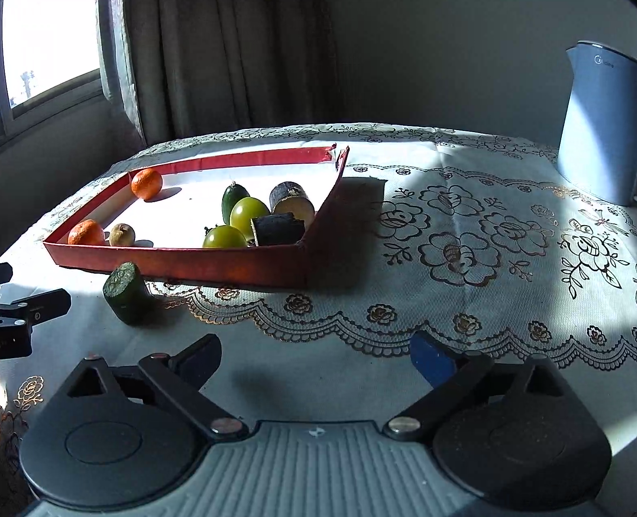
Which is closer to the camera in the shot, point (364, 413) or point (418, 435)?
point (418, 435)

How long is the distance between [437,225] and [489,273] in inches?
2.77

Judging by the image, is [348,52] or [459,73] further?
[348,52]

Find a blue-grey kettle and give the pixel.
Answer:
(600, 124)

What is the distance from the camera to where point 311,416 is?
0.433 ft

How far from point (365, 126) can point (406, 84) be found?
72.7 cm

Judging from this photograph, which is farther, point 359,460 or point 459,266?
point 459,266

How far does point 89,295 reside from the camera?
0.22 meters

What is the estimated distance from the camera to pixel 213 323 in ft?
0.61

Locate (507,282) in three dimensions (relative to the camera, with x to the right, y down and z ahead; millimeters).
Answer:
(136, 17, 187)

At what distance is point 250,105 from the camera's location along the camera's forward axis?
0.90 meters

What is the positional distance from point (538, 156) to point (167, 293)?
1.858ft

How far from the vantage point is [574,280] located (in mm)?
179

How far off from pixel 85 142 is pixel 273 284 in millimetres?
933

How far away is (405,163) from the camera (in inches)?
14.81

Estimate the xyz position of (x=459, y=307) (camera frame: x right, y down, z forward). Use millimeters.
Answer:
(89, 31, 176)

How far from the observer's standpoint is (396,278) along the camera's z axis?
8.04 inches

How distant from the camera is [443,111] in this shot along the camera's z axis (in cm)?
104.0
